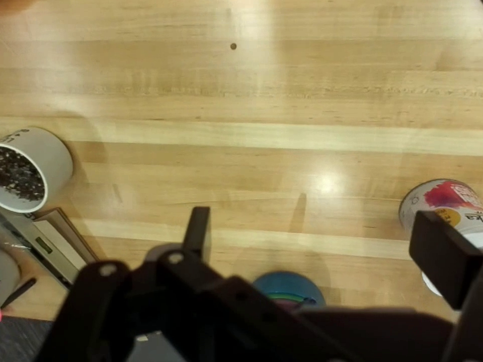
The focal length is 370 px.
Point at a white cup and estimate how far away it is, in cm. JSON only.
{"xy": [31, 141], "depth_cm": 37.2}
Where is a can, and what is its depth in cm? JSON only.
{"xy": [445, 196], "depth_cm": 34.0}
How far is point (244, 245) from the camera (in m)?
0.445
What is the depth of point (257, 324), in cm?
8.0
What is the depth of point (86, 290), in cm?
9.6
